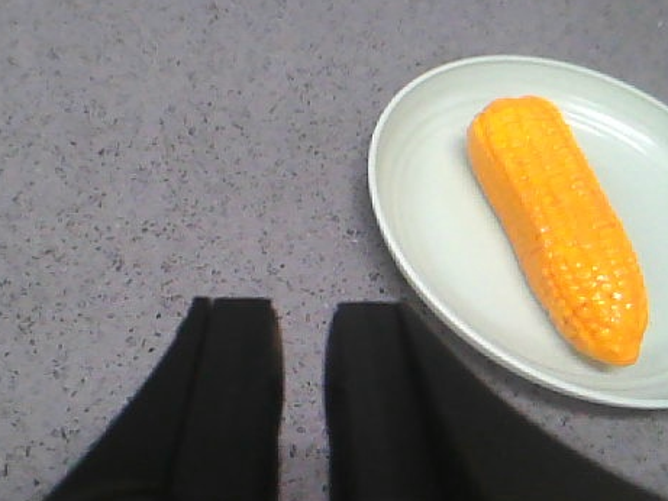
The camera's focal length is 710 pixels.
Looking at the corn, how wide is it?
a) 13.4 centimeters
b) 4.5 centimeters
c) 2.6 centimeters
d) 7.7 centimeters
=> b) 4.5 centimeters
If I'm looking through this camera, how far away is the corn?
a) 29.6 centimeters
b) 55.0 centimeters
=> a) 29.6 centimeters
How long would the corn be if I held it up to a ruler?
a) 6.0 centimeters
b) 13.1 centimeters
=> b) 13.1 centimeters
